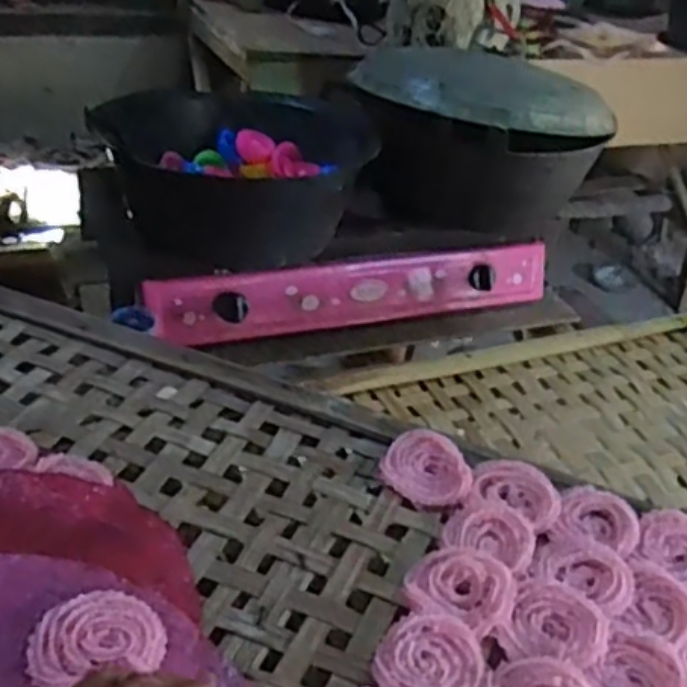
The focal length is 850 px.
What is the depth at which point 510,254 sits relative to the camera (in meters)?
1.381

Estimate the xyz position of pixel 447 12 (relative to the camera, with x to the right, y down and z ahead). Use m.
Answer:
(0.183, -0.583, 1.492)

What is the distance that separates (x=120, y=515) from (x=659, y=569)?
40.7 cm

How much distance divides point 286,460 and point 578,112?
74.4cm

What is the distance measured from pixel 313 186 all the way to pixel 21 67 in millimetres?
1271

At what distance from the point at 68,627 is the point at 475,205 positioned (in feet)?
2.910

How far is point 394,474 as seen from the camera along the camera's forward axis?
0.705 metres

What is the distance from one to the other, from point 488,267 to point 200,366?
27.34 inches

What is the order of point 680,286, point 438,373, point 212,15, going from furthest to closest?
point 680,286
point 212,15
point 438,373

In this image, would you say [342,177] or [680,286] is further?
[680,286]

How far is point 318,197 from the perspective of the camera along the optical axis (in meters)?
1.171

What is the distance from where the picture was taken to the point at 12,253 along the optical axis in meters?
1.875

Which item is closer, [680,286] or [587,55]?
[587,55]

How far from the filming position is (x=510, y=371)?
887 mm

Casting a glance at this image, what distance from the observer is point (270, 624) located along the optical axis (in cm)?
57.2

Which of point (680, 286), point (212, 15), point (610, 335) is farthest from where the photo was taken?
point (680, 286)

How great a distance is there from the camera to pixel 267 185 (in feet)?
3.928

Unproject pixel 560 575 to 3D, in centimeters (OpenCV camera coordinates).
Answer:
(16.0, 17.1, 62.0)

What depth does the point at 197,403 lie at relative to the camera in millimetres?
773

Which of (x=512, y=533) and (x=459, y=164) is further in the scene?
(x=459, y=164)

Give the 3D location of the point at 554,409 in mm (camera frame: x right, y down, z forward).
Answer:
(208, 65, 832)

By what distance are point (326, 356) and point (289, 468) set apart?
607mm

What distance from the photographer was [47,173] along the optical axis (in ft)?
6.351
